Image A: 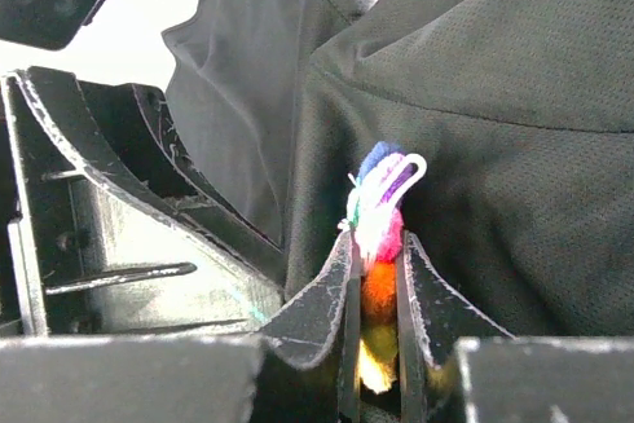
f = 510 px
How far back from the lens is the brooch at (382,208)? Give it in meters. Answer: 0.136 m
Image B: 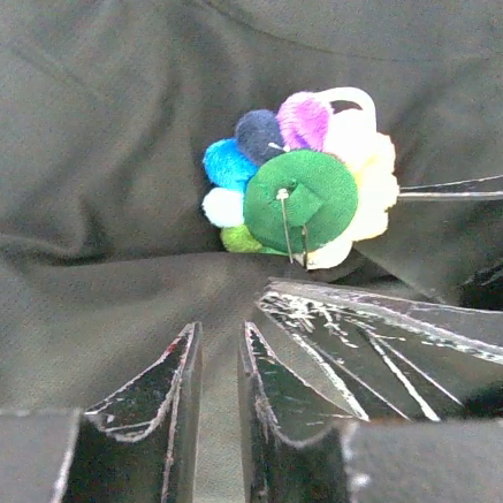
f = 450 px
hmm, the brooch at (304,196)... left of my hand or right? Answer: right
